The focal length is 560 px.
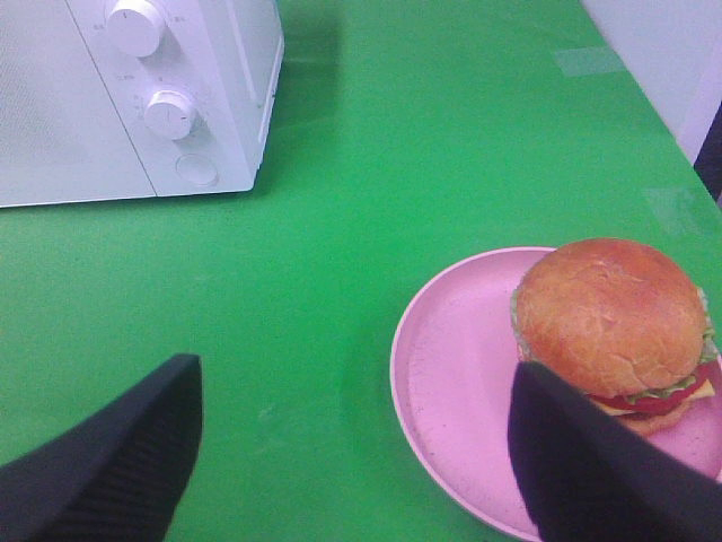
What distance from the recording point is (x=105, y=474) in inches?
2.74

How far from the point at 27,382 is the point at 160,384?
0.402 metres

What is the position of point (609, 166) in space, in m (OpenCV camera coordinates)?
(0.232, -0.078, 0.530)

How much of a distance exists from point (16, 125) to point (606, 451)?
20.80 inches

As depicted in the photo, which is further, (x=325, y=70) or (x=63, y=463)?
(x=325, y=70)

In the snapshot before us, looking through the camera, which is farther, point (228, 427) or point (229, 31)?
point (229, 31)

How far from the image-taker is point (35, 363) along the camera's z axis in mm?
438

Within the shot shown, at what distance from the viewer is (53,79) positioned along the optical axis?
0.450m

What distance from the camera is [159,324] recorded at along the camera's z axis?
451 mm

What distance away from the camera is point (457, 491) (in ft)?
1.101

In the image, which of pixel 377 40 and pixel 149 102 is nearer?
pixel 149 102

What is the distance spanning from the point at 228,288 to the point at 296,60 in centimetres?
37.2

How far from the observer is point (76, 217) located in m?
0.548

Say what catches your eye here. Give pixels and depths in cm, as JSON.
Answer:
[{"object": "pink plate", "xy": [451, 374], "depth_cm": 38.6}, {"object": "burger", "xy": [609, 311], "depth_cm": 29.9}]

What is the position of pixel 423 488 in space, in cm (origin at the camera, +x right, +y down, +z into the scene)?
(3.8, 14.5, 34.6)

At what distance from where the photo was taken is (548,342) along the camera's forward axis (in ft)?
1.029

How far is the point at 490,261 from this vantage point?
42.7 centimetres

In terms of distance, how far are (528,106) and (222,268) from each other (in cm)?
36.4
